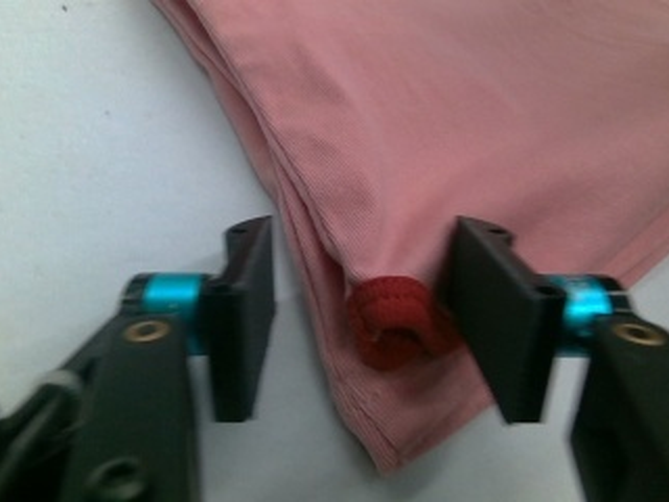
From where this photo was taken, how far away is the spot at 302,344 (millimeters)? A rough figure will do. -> about 95 mm
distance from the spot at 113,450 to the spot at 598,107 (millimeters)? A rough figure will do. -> about 187 mm
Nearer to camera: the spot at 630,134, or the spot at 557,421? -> the spot at 557,421
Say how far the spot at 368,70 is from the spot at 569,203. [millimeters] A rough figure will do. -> about 74 mm
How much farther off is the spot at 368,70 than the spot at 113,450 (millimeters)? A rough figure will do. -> about 100 mm
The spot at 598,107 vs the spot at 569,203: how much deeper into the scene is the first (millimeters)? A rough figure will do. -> about 38 mm
